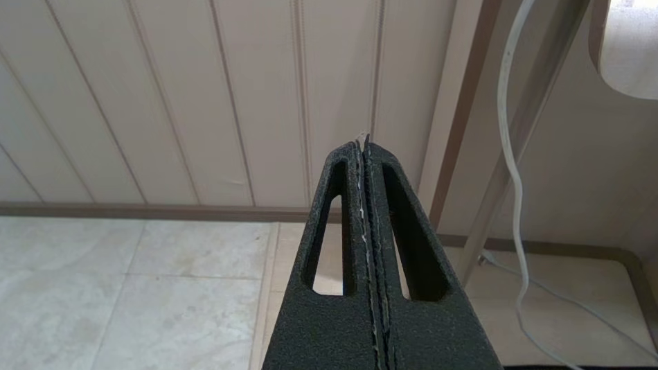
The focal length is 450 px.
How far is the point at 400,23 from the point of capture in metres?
0.657

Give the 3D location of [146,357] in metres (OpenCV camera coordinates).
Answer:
(-0.330, 0.311, 0.810)

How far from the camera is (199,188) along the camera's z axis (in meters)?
0.951

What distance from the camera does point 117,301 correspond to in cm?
87.9

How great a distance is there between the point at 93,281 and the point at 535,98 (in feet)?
2.899

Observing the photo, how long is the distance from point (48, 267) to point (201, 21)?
632 mm

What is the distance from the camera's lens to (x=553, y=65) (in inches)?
13.16

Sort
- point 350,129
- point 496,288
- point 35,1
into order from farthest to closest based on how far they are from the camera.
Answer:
point 496,288 > point 350,129 > point 35,1

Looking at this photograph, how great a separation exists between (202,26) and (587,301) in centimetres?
86.1

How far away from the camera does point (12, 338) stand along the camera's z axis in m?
0.838

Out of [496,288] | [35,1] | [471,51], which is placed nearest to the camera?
[471,51]

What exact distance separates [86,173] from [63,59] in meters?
0.284

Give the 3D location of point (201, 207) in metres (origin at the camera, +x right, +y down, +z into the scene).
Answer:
(-0.284, 0.050, 0.998)

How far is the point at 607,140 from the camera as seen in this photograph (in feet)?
2.404

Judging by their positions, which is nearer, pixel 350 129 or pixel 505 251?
pixel 350 129

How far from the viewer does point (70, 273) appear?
917 mm

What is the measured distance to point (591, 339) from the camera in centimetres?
83.6

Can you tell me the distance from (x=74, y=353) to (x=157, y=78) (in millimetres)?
524

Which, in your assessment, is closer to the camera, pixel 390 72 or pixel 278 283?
pixel 390 72

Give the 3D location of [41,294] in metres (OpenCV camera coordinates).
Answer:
(-0.577, 0.219, 0.890)

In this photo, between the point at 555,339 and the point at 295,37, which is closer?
the point at 295,37

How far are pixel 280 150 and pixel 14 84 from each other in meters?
0.469

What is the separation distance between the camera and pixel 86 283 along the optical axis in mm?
903
